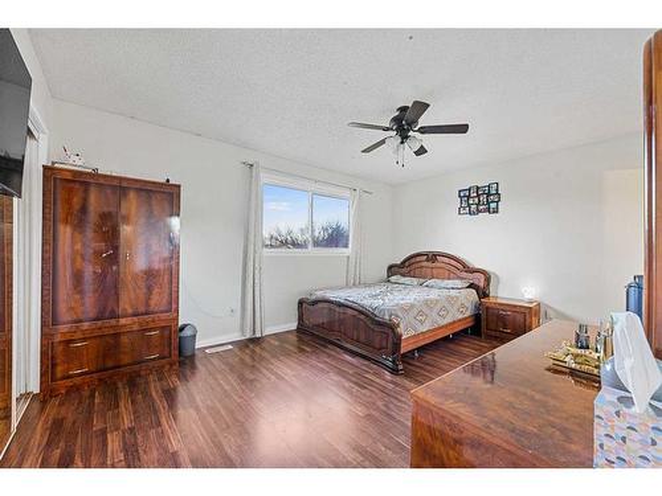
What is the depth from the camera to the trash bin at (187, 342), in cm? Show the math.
Edge pixels: (188, 323), (185, 357)
Physical size parallel to the image plane: about 38.0 cm
Apparent size = sqrt((188 - 185)^2 + (357 - 323)^2) = 34 px
Focal length: about 290 px
Distance = focal length * physical size / apparent size = 290 * 38.0 / 34 = 324.1 cm
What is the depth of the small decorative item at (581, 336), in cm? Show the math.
Edge pixels: (582, 323), (582, 349)
Physical size parallel to the image plane: about 13.1 cm
Apparent size = 349 - 323 = 26 px
Distance = focal length * physical size / apparent size = 290 * 13.1 / 26 = 146.1 cm
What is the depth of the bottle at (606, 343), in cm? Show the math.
Edge pixels: (605, 321), (605, 361)
Physical size parallel to the image plane: about 17.6 cm
Apparent size = 361 - 321 = 40 px
Distance = focal length * physical size / apparent size = 290 * 17.6 / 40 = 127.6 cm
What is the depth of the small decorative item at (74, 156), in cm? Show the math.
Edge pixels: (62, 157), (83, 157)
Physical size parallel to the image plane: about 19.1 cm
Apparent size = 83 - 62 = 21 px
Distance = focal length * physical size / apparent size = 290 * 19.1 / 21 = 263.8 cm
